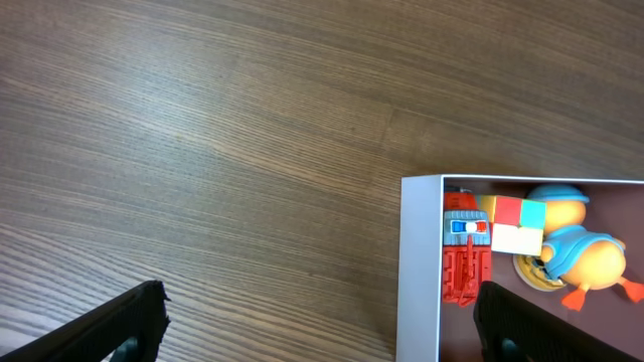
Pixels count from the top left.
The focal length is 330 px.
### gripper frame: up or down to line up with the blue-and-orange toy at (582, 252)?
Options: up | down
down

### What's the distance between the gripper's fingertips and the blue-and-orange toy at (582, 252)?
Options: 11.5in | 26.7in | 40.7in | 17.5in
11.5in

